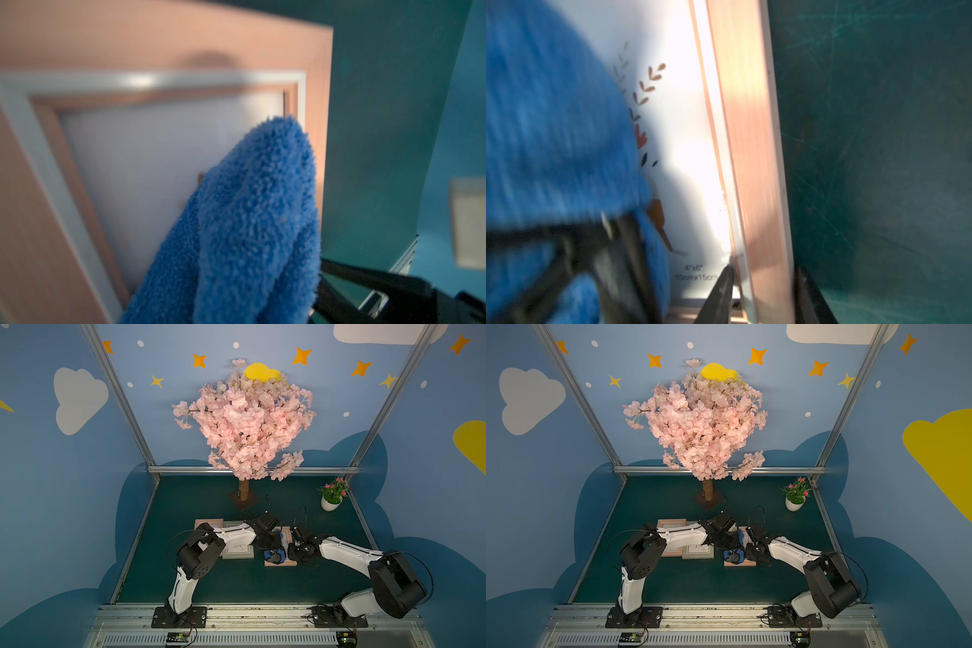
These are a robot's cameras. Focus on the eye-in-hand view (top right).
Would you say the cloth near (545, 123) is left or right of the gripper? left
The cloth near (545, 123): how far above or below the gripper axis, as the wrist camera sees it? 7.6cm up
